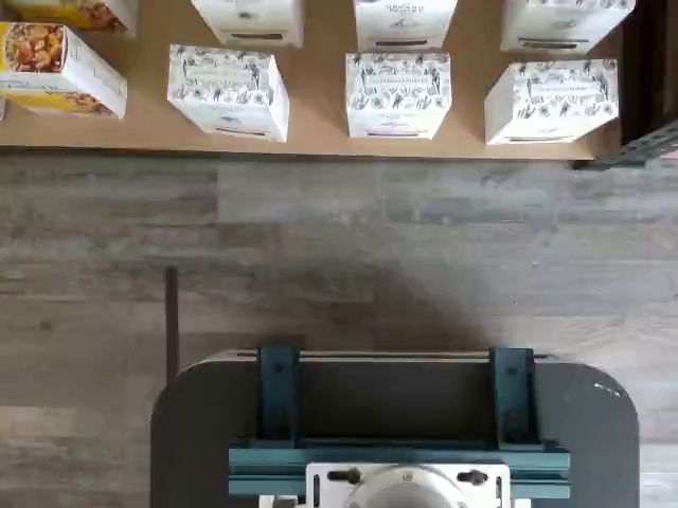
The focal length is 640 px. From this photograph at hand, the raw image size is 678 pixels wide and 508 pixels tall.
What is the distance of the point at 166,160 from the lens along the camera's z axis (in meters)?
1.001

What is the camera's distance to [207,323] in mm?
1001

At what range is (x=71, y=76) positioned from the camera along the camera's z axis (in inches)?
29.68

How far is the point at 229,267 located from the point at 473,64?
1.544 feet

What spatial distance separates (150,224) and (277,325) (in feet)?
0.828

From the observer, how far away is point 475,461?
599mm

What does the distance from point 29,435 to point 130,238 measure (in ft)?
1.151

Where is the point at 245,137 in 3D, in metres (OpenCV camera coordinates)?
(-0.146, -0.183, 0.908)

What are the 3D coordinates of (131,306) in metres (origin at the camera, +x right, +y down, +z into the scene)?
(-0.339, 0.064, 1.005)

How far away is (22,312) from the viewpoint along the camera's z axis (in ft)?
3.326

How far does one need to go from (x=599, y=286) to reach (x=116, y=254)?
0.748m

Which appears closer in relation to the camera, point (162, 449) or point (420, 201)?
point (162, 449)

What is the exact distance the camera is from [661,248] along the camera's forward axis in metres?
0.974

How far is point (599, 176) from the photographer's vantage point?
0.975 metres

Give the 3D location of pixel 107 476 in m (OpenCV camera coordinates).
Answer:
(-0.377, 0.331, 1.008)

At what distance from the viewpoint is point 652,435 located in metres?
0.983

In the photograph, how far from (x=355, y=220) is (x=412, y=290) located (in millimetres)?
140

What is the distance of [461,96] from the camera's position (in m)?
0.903

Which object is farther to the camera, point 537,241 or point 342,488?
point 537,241

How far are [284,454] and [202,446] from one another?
0.370ft
